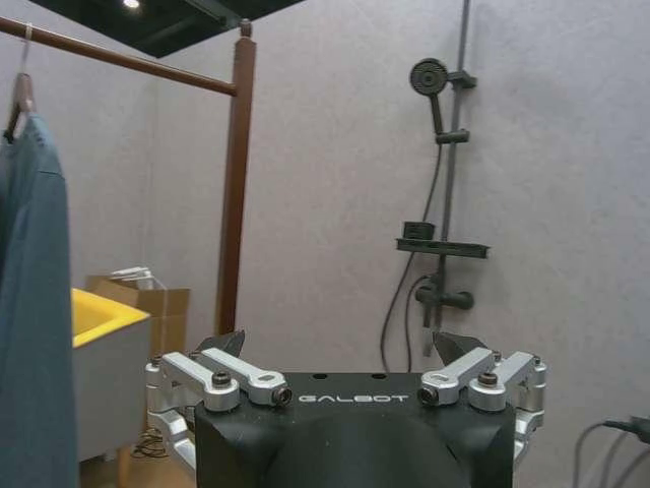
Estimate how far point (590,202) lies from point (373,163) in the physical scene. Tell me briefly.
I'd say 0.73 meters.
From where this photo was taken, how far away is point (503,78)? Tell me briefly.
It's about 1.25 meters away.
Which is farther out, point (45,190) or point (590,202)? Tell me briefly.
Point (590,202) is more distant.
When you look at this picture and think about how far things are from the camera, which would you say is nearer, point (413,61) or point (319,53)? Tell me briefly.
The closer one is point (413,61).
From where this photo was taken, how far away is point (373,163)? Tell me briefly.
About 1.53 meters.
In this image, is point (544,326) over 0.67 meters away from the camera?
Yep.
